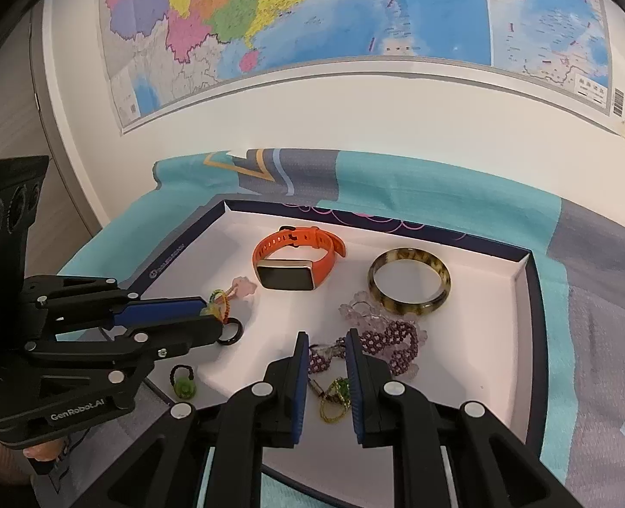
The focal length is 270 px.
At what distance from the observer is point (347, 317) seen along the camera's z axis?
0.168 metres

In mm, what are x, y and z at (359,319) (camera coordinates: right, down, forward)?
(29, 41, 162)

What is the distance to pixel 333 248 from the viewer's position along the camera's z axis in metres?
0.203

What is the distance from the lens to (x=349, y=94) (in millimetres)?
248

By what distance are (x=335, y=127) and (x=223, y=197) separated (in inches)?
6.67

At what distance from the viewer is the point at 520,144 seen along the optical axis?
0.181m

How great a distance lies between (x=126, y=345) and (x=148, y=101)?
0.539m

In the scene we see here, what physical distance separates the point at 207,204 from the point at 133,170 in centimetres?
49.2

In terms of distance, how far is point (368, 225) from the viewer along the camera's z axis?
0.691 ft

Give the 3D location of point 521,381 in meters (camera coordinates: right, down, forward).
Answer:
(0.123, 0.073, 0.105)

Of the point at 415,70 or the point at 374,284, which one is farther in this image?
the point at 415,70

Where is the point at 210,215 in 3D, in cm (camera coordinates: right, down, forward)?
(-10.8, -4.2, 26.3)

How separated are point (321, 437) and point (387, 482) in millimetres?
44

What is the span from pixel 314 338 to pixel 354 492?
9.9cm

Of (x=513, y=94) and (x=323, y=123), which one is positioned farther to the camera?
(x=323, y=123)

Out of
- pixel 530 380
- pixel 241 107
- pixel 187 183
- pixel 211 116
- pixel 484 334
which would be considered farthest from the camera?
pixel 187 183

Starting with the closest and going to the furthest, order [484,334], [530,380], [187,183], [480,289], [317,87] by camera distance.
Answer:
[530,380] < [484,334] < [480,289] < [317,87] < [187,183]

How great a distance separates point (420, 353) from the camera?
142 millimetres

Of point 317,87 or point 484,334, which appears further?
point 317,87

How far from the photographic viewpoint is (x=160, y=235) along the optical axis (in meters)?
0.310

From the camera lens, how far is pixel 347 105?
0.258 m

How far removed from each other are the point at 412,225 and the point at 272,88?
245 millimetres

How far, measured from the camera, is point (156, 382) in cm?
15.0
